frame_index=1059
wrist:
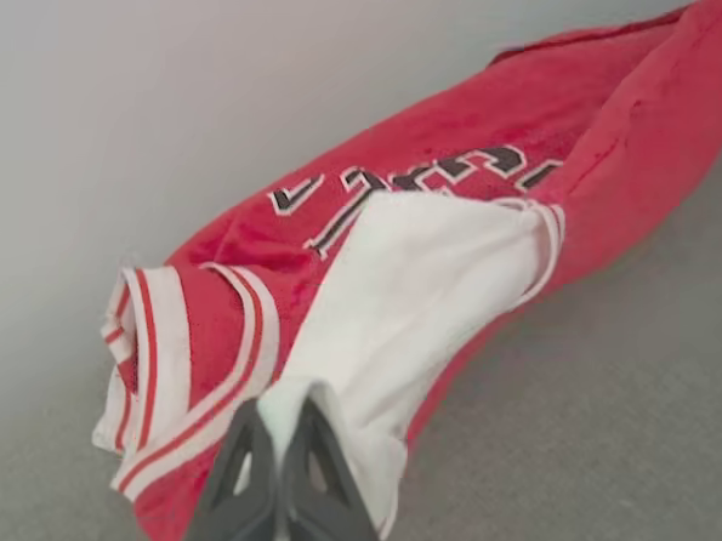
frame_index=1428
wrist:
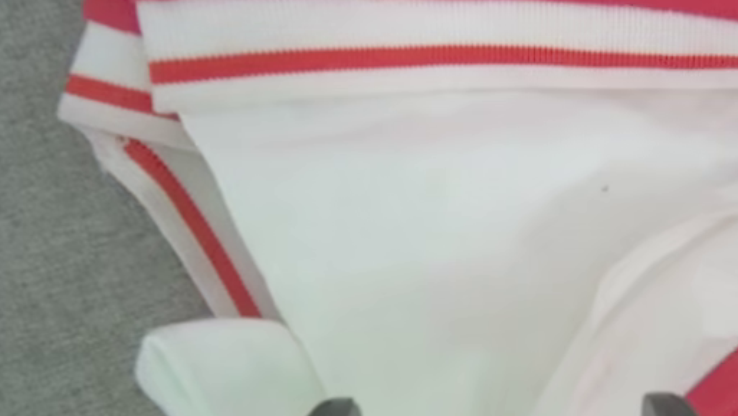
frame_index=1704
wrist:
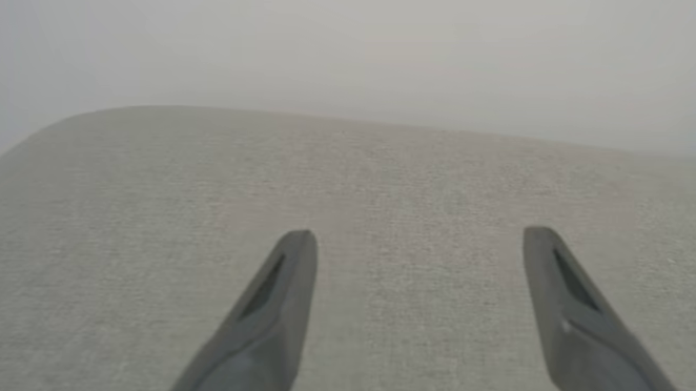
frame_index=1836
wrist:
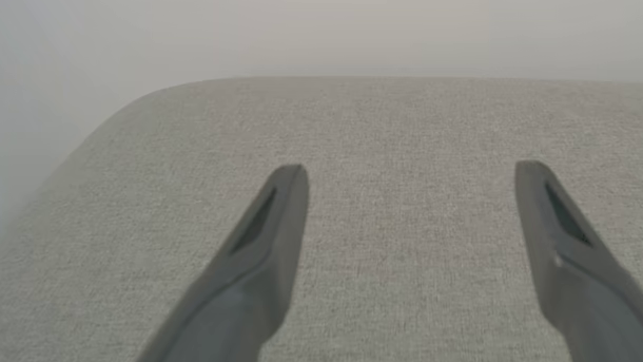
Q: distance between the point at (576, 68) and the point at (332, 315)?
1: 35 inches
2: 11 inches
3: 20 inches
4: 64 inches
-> 3
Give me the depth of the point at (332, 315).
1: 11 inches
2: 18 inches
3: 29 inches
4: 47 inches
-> 1
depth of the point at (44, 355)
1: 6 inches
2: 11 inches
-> 2
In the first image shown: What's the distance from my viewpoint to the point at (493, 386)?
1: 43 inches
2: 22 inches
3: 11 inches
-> 3
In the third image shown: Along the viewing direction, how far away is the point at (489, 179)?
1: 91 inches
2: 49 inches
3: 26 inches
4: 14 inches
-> 4
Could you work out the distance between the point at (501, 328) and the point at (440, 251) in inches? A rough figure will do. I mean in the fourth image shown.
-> 2 inches
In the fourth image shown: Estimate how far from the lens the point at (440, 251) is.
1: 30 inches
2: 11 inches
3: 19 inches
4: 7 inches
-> 2
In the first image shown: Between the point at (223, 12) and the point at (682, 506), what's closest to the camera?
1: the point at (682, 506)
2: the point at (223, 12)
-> 1
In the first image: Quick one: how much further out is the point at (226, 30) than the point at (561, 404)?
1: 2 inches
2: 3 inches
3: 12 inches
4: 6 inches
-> 2
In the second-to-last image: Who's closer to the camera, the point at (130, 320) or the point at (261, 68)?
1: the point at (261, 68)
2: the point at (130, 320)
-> 2
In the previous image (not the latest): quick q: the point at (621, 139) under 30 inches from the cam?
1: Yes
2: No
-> 1
